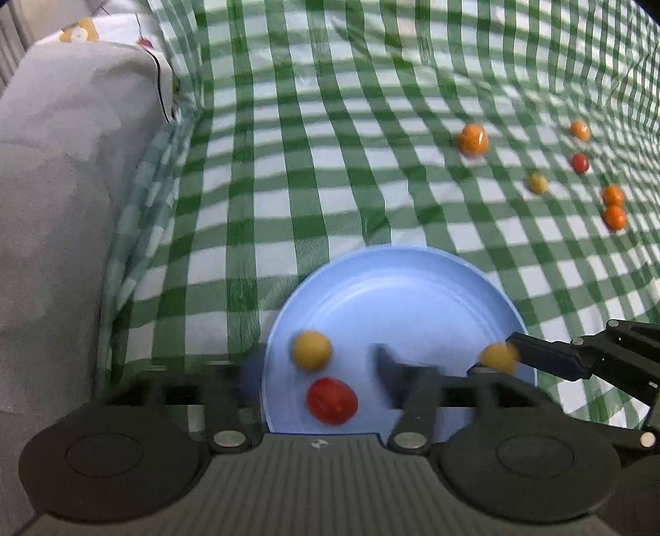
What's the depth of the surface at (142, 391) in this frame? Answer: 76 millimeters
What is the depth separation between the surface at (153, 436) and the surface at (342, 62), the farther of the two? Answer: 320 millimeters
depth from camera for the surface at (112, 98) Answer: 212 millimeters
